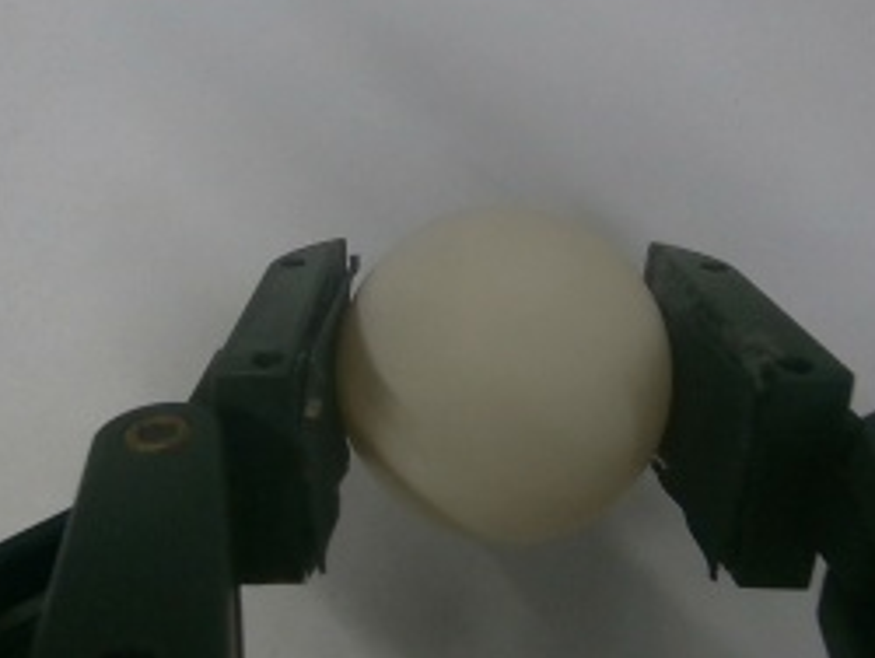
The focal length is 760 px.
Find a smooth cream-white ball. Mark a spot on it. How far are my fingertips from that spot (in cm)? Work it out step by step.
Where the fingertips would meet: pixel (478, 309), depth ≈ 11.2 cm
Smooth cream-white ball: pixel (505, 358), depth ≈ 8.0 cm
Ahead = object depth - fingertip depth = 8.0 - 11.2 = -3.2 cm
Right of the fingertips ≈ 0.0 cm
Down from the fingertips ≈ 0.3 cm
Total distance = √(ahead² + right² + down²) = √((-3.2)² + 0.0² + 0.3²) = 3.2 cm
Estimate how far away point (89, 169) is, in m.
0.14
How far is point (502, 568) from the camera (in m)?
0.12
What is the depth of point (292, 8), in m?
0.16
